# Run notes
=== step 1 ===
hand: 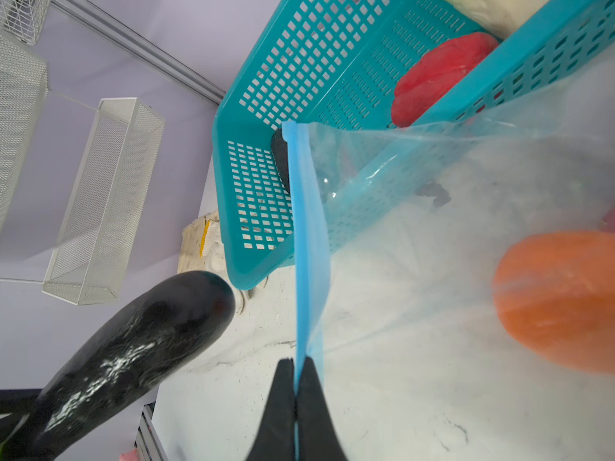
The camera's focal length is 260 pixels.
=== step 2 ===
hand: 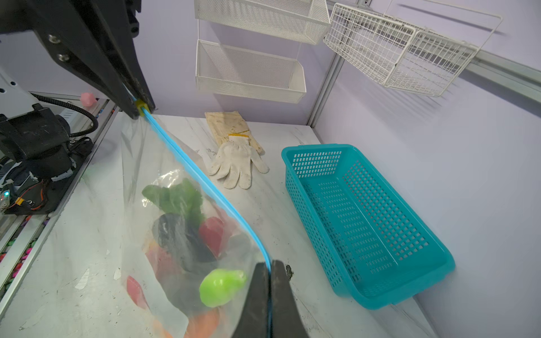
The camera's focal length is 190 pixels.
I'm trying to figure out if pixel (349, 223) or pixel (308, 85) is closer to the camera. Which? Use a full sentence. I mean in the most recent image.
Between pixel (349, 223) and pixel (308, 85), the one that comes first in depth is pixel (349, 223).
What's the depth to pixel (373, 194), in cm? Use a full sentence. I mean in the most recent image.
Along the camera's viewing axis, pixel (373, 194) is 52.1cm out.
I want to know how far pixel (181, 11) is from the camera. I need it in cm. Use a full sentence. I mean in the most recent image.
The range from the camera to pixel (181, 11) is 52.7cm.
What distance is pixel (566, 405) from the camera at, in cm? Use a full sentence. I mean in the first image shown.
The range from the camera to pixel (566, 405) is 15.8cm.
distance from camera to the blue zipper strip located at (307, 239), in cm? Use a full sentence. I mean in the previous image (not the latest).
The distance between the lens and the blue zipper strip located at (307, 239) is 9.7cm.
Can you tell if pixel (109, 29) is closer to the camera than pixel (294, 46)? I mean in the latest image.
yes
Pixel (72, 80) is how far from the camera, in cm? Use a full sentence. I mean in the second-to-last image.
Pixel (72, 80) sits 46.7cm from the camera.
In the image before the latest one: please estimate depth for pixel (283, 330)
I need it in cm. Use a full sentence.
In camera coordinates, pixel (283, 330) has a depth of 32.6cm.
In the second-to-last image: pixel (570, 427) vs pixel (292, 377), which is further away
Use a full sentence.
Of pixel (570, 427) and pixel (292, 377), the more distant from the viewpoint is pixel (570, 427).
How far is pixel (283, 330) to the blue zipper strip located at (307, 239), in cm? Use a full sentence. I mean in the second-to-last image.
A string stretched from pixel (283, 330) to the blue zipper strip located at (307, 239) would measure 25.7cm.
